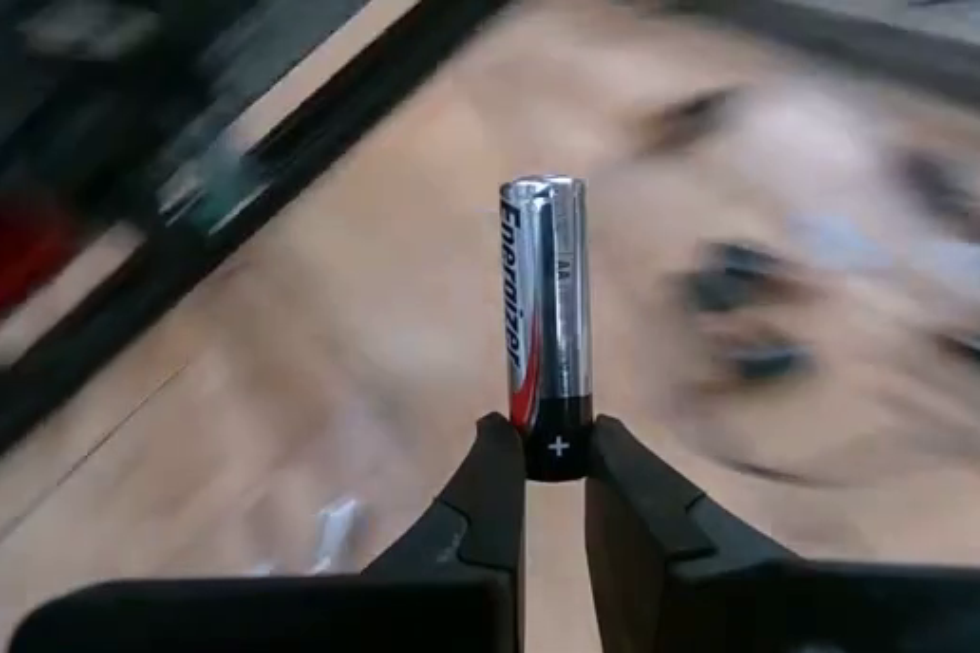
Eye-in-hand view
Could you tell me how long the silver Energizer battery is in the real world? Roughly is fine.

About 2 inches.

